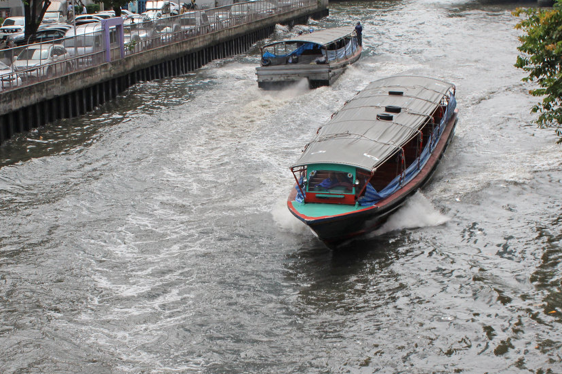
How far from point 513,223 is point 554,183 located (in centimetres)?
407

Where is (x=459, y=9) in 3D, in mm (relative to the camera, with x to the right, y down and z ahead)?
(17409, -17360, 78498)

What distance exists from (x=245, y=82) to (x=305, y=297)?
26480 mm

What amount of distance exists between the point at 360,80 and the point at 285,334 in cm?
2761

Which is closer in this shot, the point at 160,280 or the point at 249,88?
the point at 160,280

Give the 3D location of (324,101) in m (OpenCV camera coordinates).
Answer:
(1.94, -3.84, 35.76)

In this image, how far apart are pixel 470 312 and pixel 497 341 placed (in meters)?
1.23

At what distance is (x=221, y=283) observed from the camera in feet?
54.9

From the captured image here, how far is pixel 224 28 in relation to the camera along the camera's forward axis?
52.4 metres

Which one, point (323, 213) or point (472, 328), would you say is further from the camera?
point (323, 213)

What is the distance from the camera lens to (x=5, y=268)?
57.1 ft

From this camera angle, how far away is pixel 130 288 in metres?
16.5

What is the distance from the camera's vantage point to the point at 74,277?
17.0 meters

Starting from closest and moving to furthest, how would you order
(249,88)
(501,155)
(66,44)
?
(501,155) → (66,44) → (249,88)

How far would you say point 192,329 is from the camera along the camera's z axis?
14.8m

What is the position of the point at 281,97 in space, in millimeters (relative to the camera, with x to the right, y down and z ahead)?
(-3, -4106, 36740)

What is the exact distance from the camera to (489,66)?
144 feet

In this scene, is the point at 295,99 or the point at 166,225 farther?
the point at 295,99

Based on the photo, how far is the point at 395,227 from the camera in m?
20.0

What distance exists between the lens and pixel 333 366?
1362 cm

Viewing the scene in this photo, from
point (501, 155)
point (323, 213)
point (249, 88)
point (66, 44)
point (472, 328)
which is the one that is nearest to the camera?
point (472, 328)

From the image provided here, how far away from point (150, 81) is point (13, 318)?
27.2m

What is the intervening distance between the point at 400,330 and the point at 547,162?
13011 millimetres
